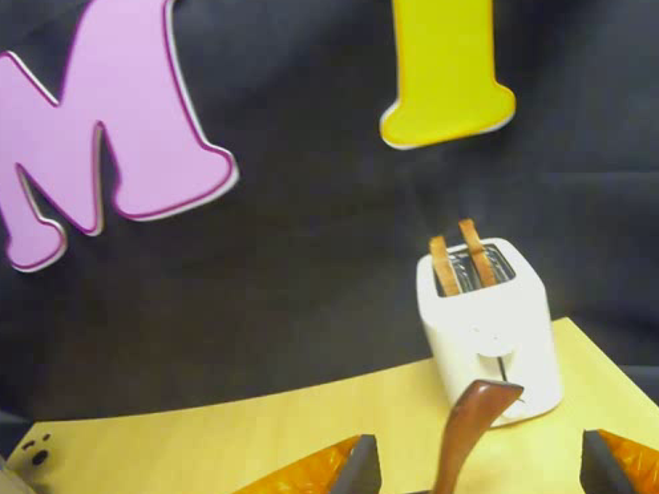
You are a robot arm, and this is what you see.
| the white toaster at (493, 326) z distance from camera (m) | 0.35 |
| depth to the spot at (174, 158) (m) | 0.43 |
| farther target (the yellow table at (247, 461), the spot at (433, 474)) | yellow table at (247, 461) |
| the spot at (506, 294) to the yellow table at (247, 461) dist (m) | 0.39 |
| the spot at (428, 239) z-depth (m) | 0.52 |
| range to the spot at (377, 414) (m) | 0.49 |
| the spot at (467, 237) range from camera (m) | 0.45 |
